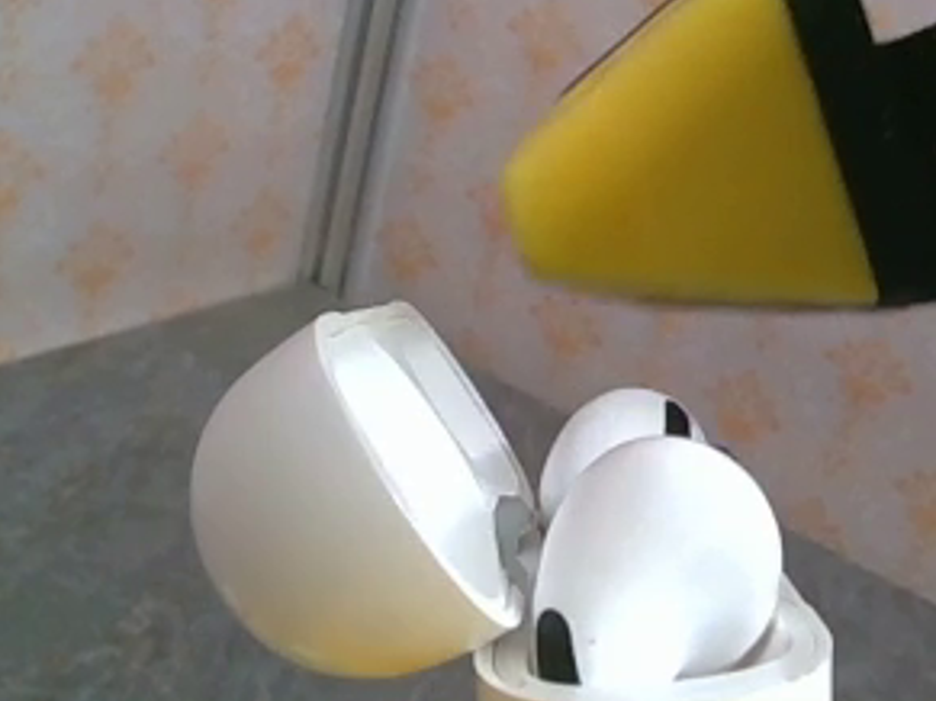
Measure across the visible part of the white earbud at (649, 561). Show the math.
Actual size ≈ 1.4 cm
Opposite edges: (541, 561), (780, 561)
Size in the image = 780 - 541 = 239 px
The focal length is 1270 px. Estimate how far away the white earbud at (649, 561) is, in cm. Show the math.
Distance from the camera = focal length * actual size / size in the image = 1270 * 1.4 / 239 = 7.4 cm
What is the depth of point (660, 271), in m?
0.175
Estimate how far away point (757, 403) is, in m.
0.839
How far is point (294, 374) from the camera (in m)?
0.068
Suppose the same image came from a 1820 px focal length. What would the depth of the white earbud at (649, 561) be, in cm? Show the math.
Distance from the camera = focal length * actual size / size in the image = 1820 * 1.4 / 239 = 10.7 cm
